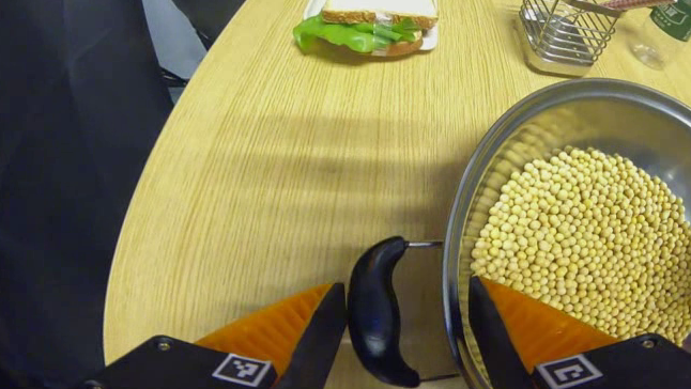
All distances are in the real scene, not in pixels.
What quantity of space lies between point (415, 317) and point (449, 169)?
0.125m

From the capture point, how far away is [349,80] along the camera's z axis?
0.955ft

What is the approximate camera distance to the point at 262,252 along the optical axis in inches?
9.04

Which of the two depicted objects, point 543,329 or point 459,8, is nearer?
point 543,329

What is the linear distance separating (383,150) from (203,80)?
0.642 feet

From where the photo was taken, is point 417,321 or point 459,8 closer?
point 417,321

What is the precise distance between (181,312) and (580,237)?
0.940 feet

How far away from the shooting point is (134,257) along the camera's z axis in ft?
0.749

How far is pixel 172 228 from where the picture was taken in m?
0.239

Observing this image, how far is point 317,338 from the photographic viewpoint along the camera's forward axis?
11.7 centimetres

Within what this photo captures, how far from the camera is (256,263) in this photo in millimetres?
226

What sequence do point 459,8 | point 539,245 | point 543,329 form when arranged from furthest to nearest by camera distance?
point 459,8 → point 539,245 → point 543,329

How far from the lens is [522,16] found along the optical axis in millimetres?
289

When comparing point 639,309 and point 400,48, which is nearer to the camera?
point 639,309

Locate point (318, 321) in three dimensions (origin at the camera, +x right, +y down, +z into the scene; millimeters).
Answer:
(-12, 56, 125)

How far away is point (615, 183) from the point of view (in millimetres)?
211

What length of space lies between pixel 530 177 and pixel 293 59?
0.247m

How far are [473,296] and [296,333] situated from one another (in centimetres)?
7.7

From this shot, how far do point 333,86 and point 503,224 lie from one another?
0.195 meters

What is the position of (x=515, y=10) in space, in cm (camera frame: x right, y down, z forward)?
(21.3, -26.2, 33.6)

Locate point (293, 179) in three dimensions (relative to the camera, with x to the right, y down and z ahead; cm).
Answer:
(-3.9, -1.2, 25.2)

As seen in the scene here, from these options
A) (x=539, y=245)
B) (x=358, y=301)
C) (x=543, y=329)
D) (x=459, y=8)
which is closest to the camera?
(x=543, y=329)

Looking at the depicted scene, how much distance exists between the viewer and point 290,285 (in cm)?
21.9
